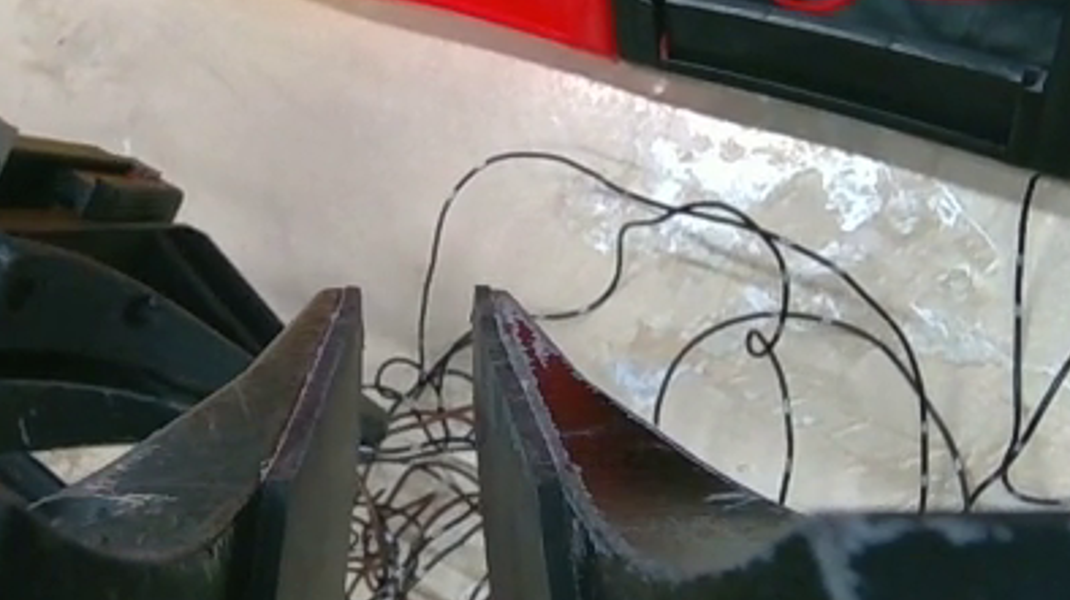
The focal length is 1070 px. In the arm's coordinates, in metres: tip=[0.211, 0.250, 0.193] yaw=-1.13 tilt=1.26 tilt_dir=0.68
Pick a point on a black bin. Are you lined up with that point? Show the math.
Black bin: pixel (1000, 80)
Going straight down, the gripper lands at: (811, 412)
Offset right in the image ≈ 0.063 m
Offset up in the image ≈ 0.064 m
Image right, in the arm's axes = (cos(yaw), sin(yaw)) = (cos(-1.13), sin(-1.13)) = (0.427, -0.904)
Image up, in the arm's axes = (-sin(yaw), cos(yaw)) = (0.904, 0.427)
Move = offset right × image right + offset up × image up = 0.063 × (0.427, -0.904) + 0.064 × (0.904, 0.427) = (0.085, -0.030) m
New position = tip + move = (0.211, 0.250) + (0.085, -0.030) = (0.296, 0.220) m
Length of the move = √(0.085² + (-0.030)²) = 0.090 m
Lined up (within 0.02 m)? 0.090 ≥ 0.02, so no
